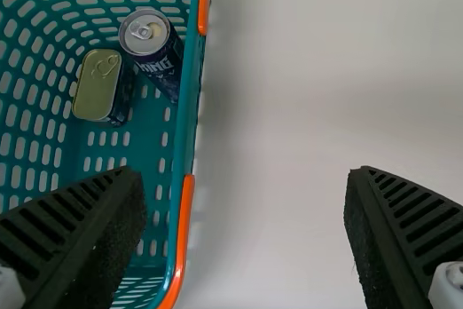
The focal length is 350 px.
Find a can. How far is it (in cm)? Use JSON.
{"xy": [147, 35], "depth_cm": 35.3}
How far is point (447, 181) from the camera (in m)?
0.32
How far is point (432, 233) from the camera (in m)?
0.08
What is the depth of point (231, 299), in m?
0.30
